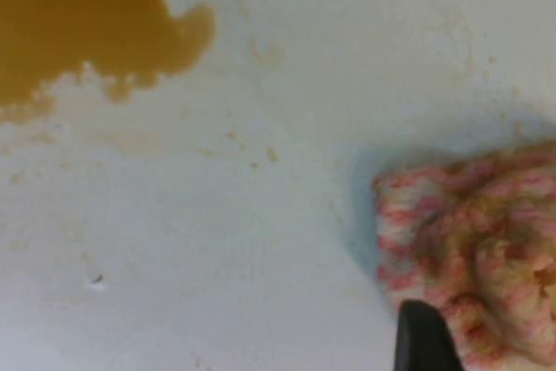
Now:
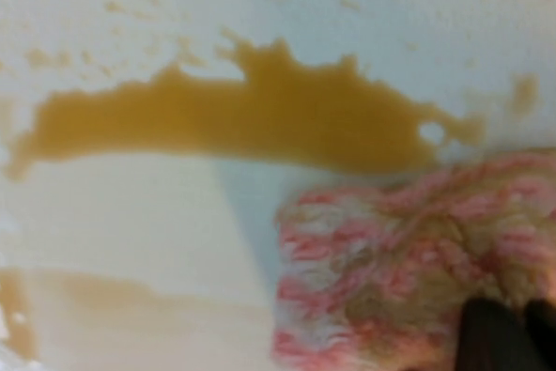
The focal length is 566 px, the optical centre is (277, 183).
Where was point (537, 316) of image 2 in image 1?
on the gripper
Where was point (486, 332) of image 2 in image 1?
on the gripper
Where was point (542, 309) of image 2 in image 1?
on the gripper
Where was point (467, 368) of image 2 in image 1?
on the gripper
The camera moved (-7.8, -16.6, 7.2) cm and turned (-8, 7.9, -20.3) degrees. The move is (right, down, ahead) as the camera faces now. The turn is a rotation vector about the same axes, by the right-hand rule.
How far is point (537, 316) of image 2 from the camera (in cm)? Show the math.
In image 1: it moves with the camera, so can't triangulate
Depth by eye: about 10.4 cm
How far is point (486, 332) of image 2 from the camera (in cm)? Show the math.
In image 1: it moves with the camera, so can't triangulate
Depth by eye: about 9.7 cm
